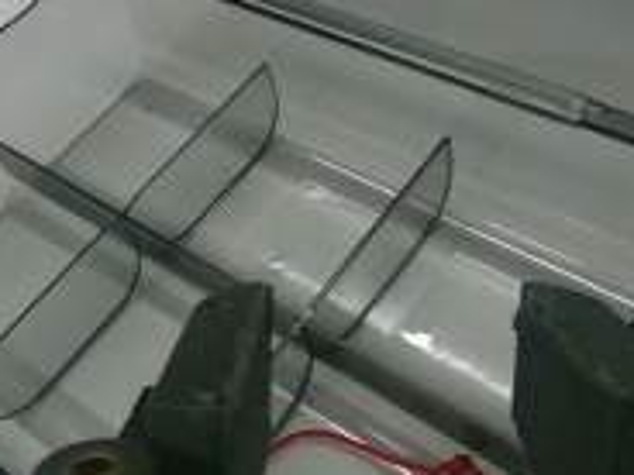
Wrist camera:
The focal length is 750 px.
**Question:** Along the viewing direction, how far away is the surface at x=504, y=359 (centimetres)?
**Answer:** Somewhere near 17.1 cm.

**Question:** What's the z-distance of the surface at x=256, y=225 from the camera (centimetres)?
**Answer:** Around 20.9 cm.

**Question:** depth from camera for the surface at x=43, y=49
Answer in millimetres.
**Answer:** That's 223 mm.

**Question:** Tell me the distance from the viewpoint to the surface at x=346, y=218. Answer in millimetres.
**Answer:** 204 mm.

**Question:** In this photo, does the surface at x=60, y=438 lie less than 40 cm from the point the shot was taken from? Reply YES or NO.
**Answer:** YES.

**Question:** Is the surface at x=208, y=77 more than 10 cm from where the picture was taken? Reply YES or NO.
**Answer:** YES.

